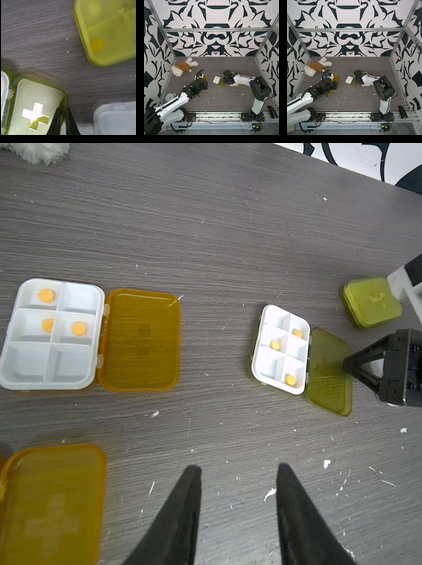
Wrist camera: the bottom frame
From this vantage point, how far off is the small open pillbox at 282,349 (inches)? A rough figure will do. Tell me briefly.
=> Around 11 inches.
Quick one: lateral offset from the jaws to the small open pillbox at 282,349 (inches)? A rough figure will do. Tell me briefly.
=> I'd say 2 inches to the right.
